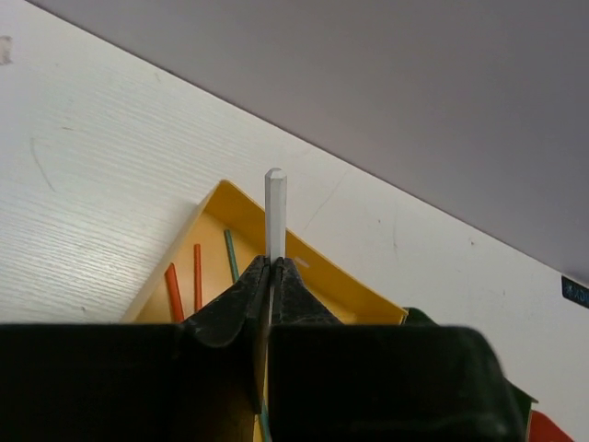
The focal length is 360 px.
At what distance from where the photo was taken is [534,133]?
0.941ft

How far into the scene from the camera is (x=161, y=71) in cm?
30.3

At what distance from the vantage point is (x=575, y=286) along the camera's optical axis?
55.4 centimetres

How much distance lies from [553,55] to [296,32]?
0.163 meters

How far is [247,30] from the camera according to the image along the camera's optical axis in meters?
0.254

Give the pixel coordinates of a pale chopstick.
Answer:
(275, 204)

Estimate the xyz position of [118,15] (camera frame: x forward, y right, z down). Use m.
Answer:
(0.265, -0.125, -0.155)

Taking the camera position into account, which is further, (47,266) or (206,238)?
(206,238)

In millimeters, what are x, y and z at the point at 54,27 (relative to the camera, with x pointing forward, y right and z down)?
(270, -176, -149)

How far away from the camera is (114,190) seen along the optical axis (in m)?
0.267

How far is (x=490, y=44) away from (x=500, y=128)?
3.46 inches

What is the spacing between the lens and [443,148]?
33.0 centimetres

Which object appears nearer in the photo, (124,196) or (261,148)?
(124,196)

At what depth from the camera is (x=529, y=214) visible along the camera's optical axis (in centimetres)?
40.7

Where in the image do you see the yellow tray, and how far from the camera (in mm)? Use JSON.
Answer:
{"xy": [317, 276], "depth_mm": 304}

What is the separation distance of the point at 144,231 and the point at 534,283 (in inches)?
20.27

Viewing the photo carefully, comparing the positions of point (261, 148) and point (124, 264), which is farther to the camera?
point (261, 148)

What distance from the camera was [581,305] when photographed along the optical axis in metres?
0.549

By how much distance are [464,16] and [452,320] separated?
1.035 ft
